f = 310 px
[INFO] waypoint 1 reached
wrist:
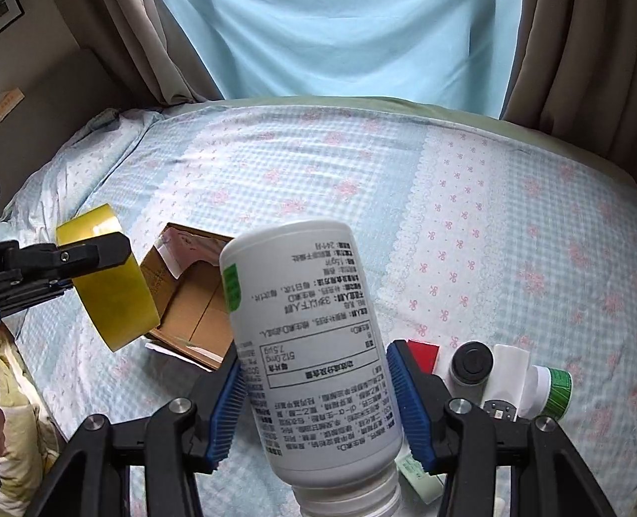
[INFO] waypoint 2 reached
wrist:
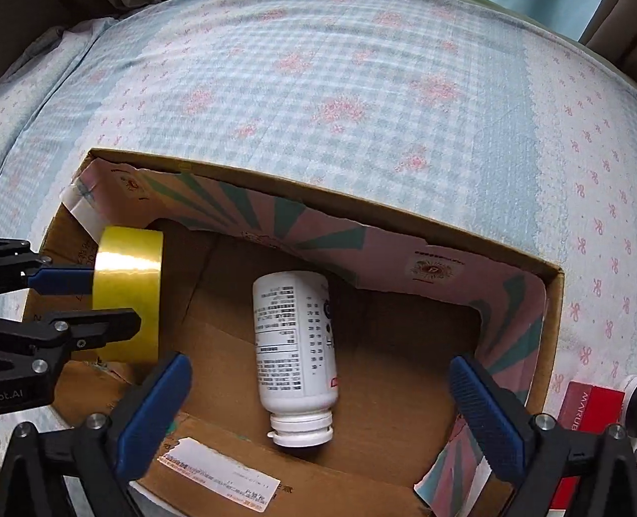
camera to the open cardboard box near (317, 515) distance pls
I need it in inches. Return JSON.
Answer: {"value_in": 4.7}
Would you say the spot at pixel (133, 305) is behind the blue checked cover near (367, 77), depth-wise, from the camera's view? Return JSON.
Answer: {"value": false}
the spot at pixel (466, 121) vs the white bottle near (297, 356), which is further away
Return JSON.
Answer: {"value": "spot at pixel (466, 121)"}
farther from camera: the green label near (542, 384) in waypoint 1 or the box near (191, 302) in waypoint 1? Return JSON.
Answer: {"value": "box"}
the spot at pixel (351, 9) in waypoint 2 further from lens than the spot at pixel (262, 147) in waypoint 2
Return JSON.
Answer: {"value": true}
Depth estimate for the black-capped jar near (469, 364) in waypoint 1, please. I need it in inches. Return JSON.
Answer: {"value_in": 12.6}
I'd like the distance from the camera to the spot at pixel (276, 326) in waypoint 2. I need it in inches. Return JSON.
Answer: {"value_in": 7.0}
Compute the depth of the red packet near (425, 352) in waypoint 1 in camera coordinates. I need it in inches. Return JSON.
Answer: {"value_in": 13.6}
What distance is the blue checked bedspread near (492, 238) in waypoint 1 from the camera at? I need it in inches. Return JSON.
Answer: {"value_in": 17.4}
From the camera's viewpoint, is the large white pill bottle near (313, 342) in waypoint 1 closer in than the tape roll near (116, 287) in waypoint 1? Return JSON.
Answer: {"value": true}
